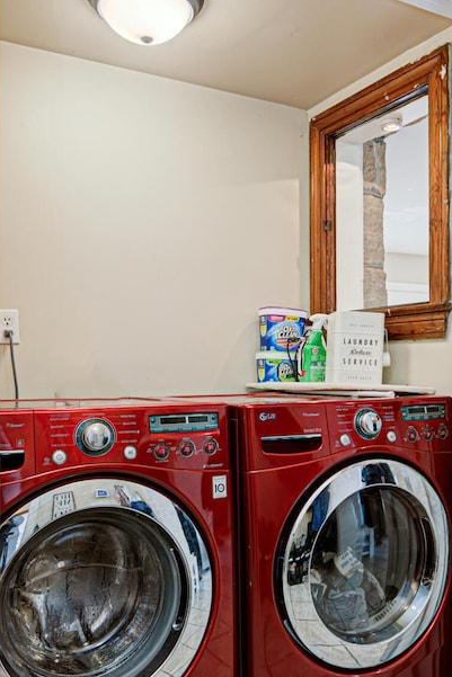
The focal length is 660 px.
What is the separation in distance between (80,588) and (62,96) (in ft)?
5.50

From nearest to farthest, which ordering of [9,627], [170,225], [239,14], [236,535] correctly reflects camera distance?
[9,627] → [236,535] → [239,14] → [170,225]

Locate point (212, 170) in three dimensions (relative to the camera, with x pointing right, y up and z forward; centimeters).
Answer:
(-5, 65, 262)

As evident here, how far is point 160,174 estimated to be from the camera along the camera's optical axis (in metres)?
2.52

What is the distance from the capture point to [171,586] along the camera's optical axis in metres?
1.53

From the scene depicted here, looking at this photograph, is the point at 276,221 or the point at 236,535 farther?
the point at 276,221

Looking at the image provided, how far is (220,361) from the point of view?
2.60 meters

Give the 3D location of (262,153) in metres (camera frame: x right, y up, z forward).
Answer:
(0.15, 0.75, 2.74)

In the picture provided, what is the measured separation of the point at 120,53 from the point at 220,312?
0.98 metres

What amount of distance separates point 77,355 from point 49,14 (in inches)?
42.5

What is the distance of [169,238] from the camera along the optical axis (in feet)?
8.28

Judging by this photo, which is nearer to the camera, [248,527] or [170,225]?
[248,527]

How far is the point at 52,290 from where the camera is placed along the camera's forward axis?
2317 mm

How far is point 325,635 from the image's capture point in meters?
1.68

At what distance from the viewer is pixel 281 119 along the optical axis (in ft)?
9.19

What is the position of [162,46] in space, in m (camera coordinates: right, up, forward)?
(-0.21, 0.99, 2.33)

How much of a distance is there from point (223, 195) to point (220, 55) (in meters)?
0.50

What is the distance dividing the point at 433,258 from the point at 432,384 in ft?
1.38

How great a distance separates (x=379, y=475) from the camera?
5.83 ft

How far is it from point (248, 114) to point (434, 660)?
2109 mm

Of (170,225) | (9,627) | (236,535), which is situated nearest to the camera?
(9,627)

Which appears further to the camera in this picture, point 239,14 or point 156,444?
point 239,14

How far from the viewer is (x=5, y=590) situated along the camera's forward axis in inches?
53.7
